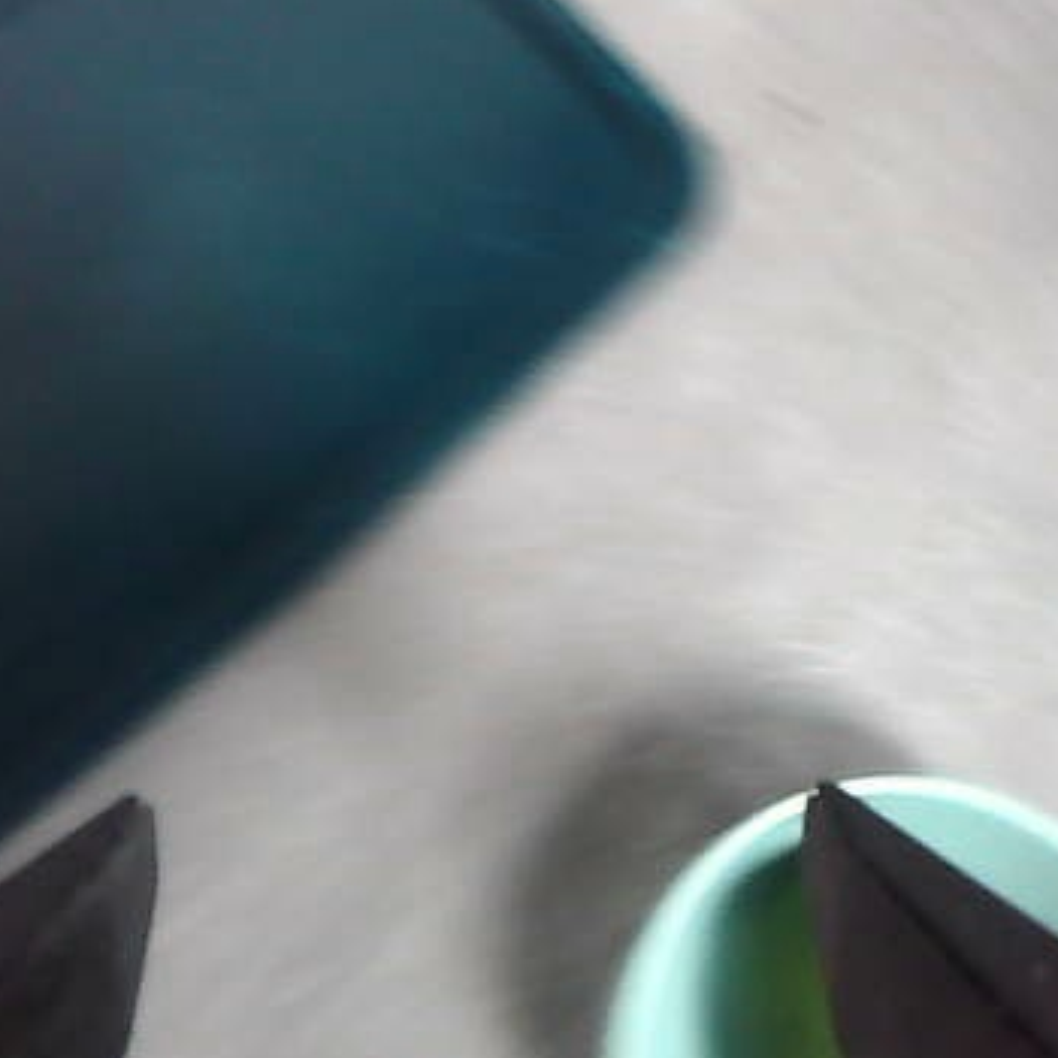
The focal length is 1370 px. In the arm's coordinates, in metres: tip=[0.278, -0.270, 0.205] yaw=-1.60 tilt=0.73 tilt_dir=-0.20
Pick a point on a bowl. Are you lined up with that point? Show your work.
Bowl: pixel (690, 1047)
Where the gripper would land if lowered vertically: (364, 935)
Gap right in the image ≈ 0.072 m
Gap up in the image ≈ -0.022 m
Image right, in the arm's axes = (cos(yaw), sin(yaw)) = (cos(-1.60), sin(-1.60)) = (-0.029, -1.000)
Image up, in the arm's axes = (-sin(yaw), cos(yaw)) = (1.000, -0.029)
Move = gap right × image right + gap up × image up = 0.072 × (-0.029, -1.000) + (-0.022) × (1.000, -0.029) = (-0.024, -0.071) m
New position = tip + move = (0.278, -0.270) + (-0.024, -0.071) = (0.254, -0.341) m
Length of the move = √((-0.024)² + (-0.071)²) = 0.075 m
Lined up (within 0.02 m)? 0.075 ≥ 0.02, so no
